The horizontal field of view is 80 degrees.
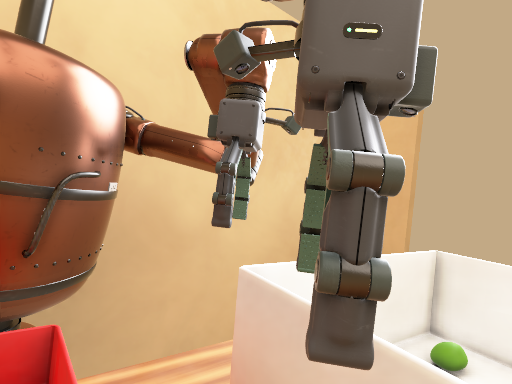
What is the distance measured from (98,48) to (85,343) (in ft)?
3.323

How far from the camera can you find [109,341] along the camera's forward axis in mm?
1114

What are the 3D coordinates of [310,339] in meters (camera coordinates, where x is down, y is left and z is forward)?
(0.059, -0.022, 0.122)

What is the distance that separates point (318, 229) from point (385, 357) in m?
0.110

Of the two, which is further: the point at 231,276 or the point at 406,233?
the point at 406,233

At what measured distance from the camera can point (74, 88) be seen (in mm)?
523

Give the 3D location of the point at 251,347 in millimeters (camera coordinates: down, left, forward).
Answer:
(197, 6, 389)

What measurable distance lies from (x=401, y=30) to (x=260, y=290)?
312mm

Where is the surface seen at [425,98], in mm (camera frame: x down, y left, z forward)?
(-55, -100, 180)

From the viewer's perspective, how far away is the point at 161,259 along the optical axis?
1.217 meters

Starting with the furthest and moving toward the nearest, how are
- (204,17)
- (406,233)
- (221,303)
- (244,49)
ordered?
1. (406,233)
2. (221,303)
3. (204,17)
4. (244,49)

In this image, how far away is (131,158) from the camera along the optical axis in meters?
1.121

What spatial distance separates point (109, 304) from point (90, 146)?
0.765m

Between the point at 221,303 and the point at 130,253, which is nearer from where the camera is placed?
the point at 130,253

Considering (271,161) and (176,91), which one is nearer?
(176,91)

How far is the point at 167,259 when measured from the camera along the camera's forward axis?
4.046ft

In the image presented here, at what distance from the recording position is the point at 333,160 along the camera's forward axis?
0.367 feet

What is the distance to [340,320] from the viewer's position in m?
0.116

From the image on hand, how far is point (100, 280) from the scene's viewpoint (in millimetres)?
1082

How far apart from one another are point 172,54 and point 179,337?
1.151 meters

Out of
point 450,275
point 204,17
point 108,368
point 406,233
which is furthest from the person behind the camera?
point 406,233

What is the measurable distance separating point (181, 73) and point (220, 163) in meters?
0.966

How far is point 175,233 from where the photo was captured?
1247 millimetres
